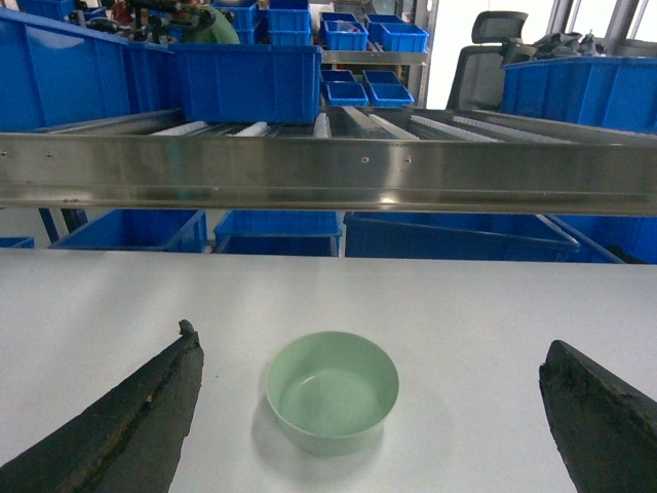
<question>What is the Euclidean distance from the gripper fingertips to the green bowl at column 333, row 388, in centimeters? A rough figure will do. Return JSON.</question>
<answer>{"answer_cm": 33}</answer>
